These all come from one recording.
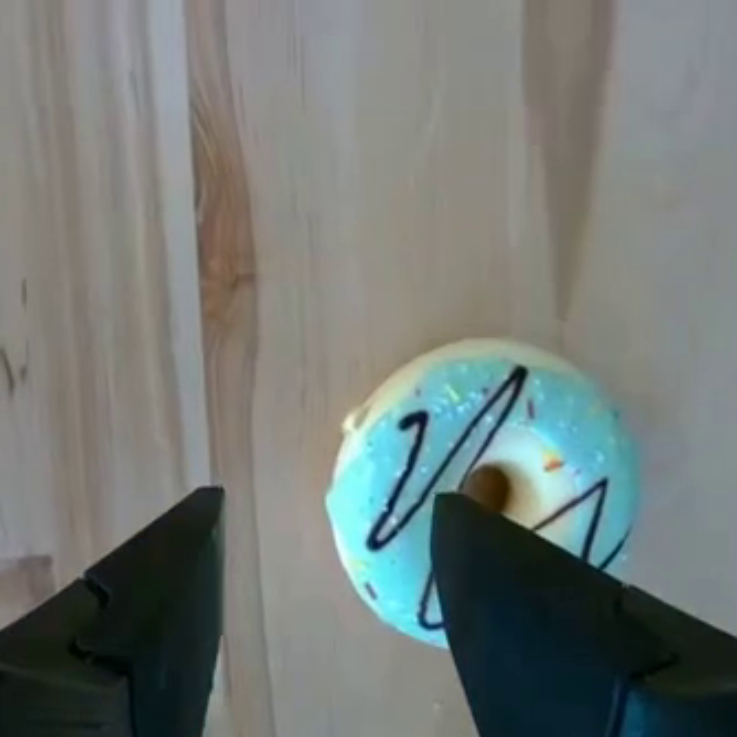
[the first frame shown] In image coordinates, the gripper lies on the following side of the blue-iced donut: left.
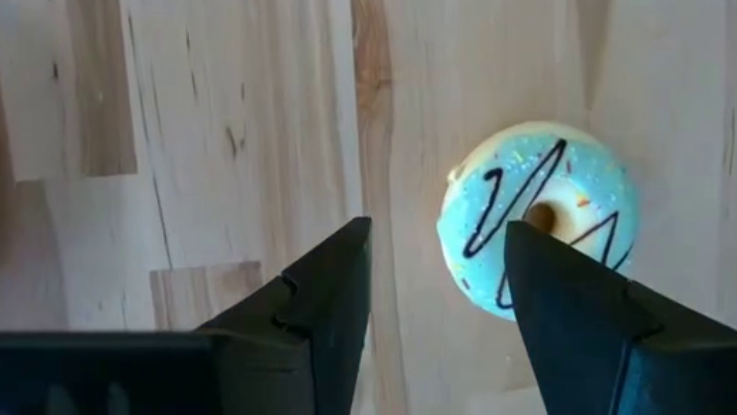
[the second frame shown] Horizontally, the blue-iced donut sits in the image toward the right.
